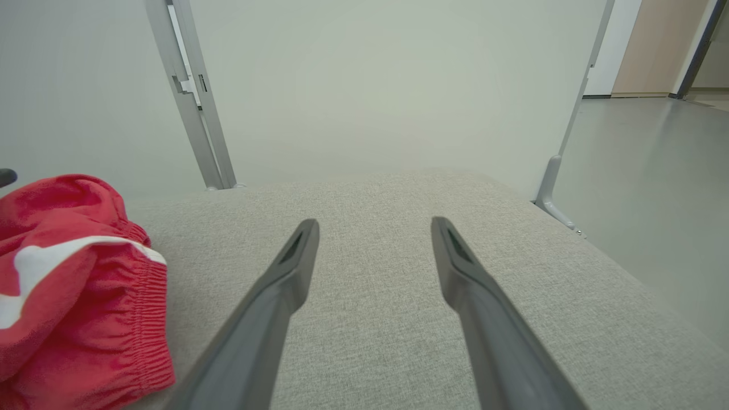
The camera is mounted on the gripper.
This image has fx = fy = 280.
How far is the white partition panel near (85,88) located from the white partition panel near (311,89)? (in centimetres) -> 46.9 cm
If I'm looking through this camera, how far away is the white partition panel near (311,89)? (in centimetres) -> 65.3 cm
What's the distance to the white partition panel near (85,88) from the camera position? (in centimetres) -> 56.1 cm
